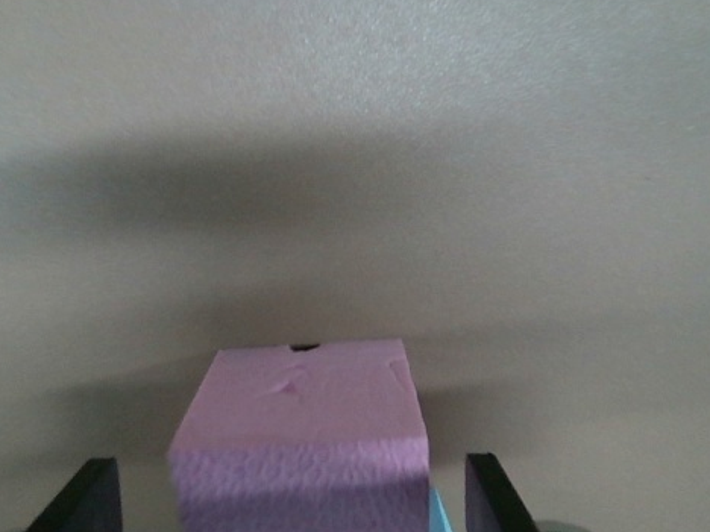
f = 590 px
Depth estimate for the surface at (298,391), please. Report lengths in inches. Digits only. -> 6.2
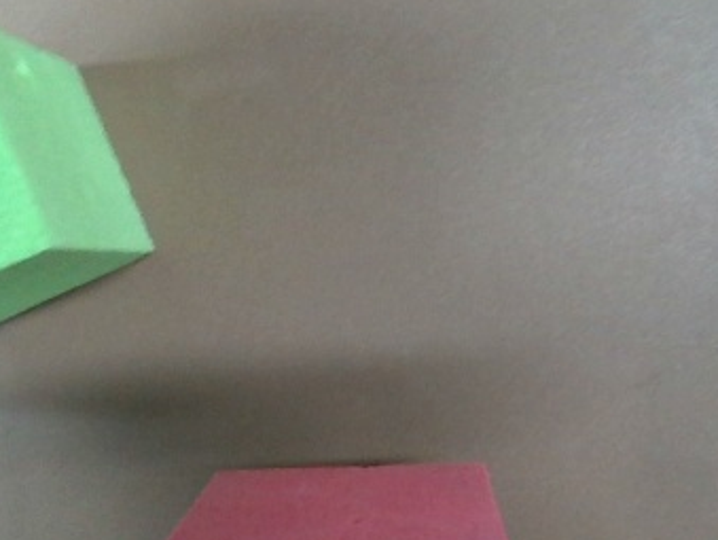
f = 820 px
Depth estimate for the surface at (5,219), please. Report lengths in inches. Digits only. -> 7.5
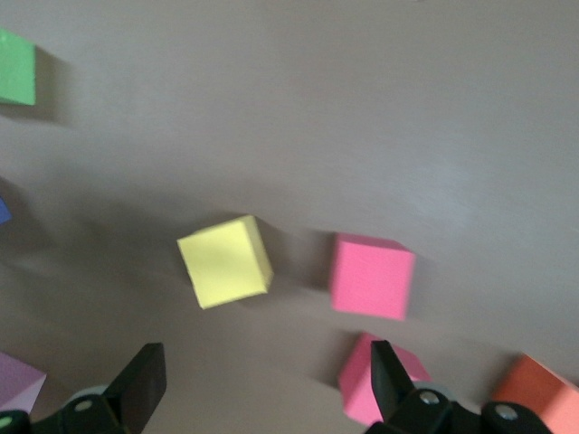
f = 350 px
Depth estimate for the red block seen at (361,391), please. Report lengths in inches. Digits only. -> 12.0
